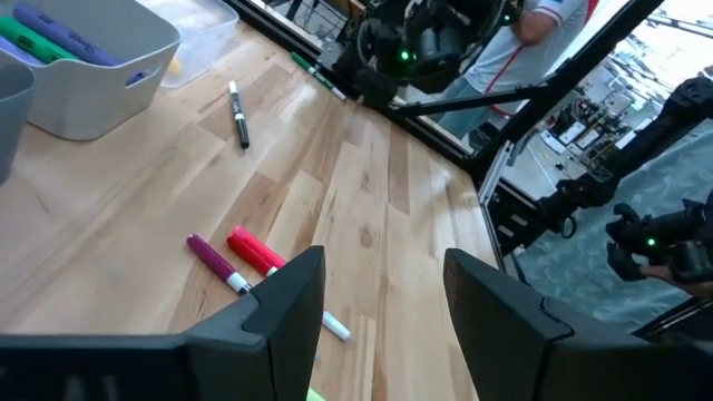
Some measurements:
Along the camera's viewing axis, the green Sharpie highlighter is 331 millimeters out.
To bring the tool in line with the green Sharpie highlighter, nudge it left.
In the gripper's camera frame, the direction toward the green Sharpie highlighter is up.
